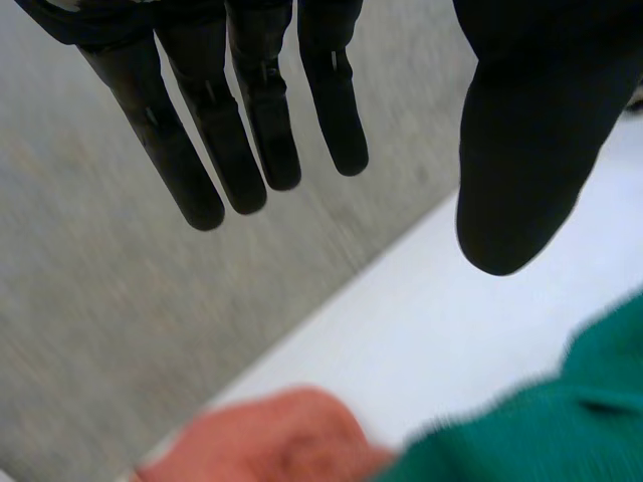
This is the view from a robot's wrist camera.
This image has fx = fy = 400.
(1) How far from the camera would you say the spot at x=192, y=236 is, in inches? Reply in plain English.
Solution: The depth of the spot at x=192, y=236 is 20.1 in.
